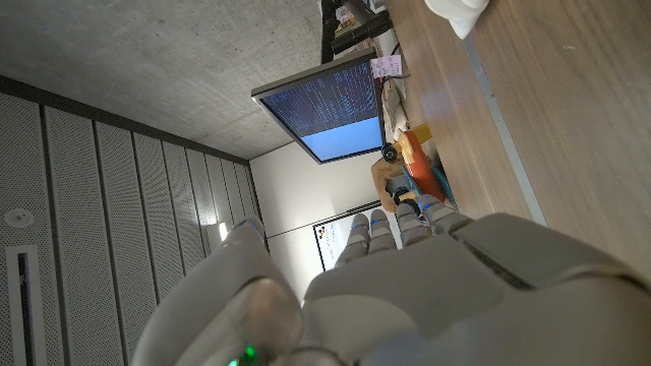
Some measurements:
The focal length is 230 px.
For this image, determine the depth of the point at [258, 82]. I need it in m. Leave out the unit. 1.51
For this image, determine the depth of the point at [123, 87]. I need it in m. Leave out the unit. 1.25
For this image, determine the depth of the point at [539, 34]. I need it in m. Leave out the unit. 0.16
